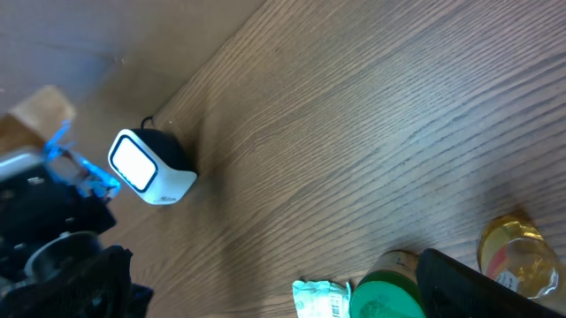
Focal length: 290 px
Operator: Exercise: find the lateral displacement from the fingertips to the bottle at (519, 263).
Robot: 16.6 centimeters right.
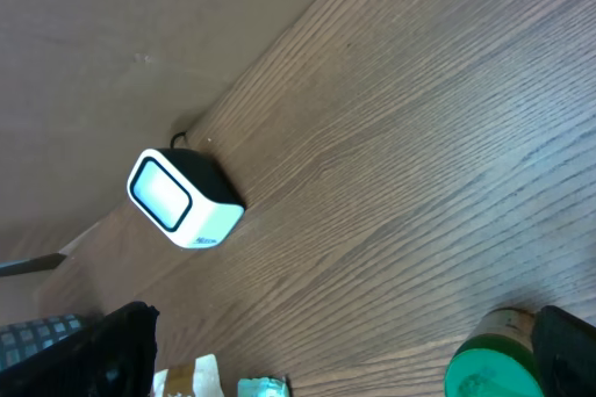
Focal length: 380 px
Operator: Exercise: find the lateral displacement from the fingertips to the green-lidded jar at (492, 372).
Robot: 9.0 centimeters right.
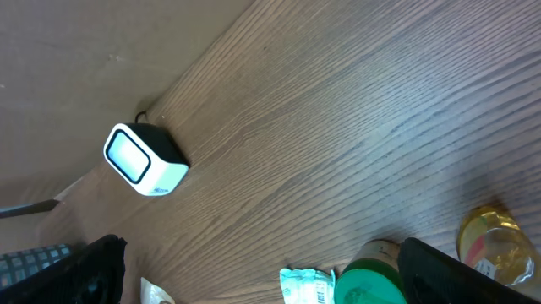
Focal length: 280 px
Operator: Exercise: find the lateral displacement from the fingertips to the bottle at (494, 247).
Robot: 16.8 centimeters right.
